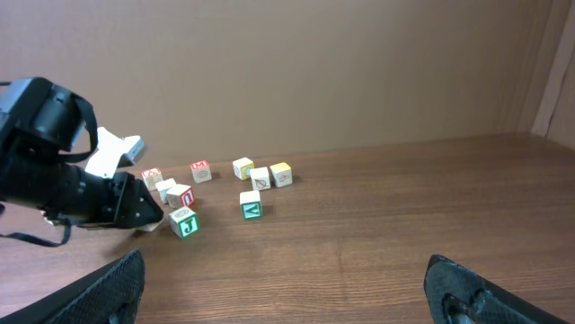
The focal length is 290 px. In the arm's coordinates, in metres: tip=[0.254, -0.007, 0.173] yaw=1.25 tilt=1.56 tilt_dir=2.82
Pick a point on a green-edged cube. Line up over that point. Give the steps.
Green-edged cube: pixel (184, 223)
Spot straight below the gripper: below the image
Gap right in the image ≈ -0.159 m
Gap up in the image ≈ 0.258 m
Image right, in the arm's axes = (cos(yaw), sin(yaw)) = (cos(1.25), sin(1.25)) = (0.315, 0.949)
Image up, in the arm's axes = (-sin(yaw), cos(yaw)) = (-0.949, 0.315)
Move = gap right × image right + gap up × image up = -0.159 × (0.315, 0.949) + 0.258 × (-0.949, 0.315) = (-0.295, -0.070) m
New position = tip + move = (0.254, -0.007) + (-0.295, -0.070) = (-0.041, -0.077) m
Length of the move = √((-0.295)² + (-0.070)²) = 0.303 m
Lined up already (within 0.02 m)? 0.303 ≥ 0.02, so no
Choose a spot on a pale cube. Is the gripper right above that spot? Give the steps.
Pale cube: pixel (280, 169)
Spot straight below the gripper: below the image
Gap right in the image ≈ -0.026 m
Gap up in the image ≈ 0.388 m
Image right, in the arm's axes = (cos(yaw), sin(yaw)) = (cos(1.25), sin(1.25)) = (0.315, 0.949)
Image up, in the arm's axes = (-sin(yaw), cos(yaw)) = (-0.949, 0.315)
Move = gap right × image right + gap up × image up = -0.026 × (0.315, 0.949) + 0.388 × (-0.949, 0.315) = (-0.376, 0.098) m
New position = tip + move = (0.254, -0.007) + (-0.376, 0.098) = (-0.122, 0.091) m
Length of the move = √((-0.376)² + 0.098²) = 0.389 m
Lined up (within 0.02 m)? 0.389 ≥ 0.02, so no
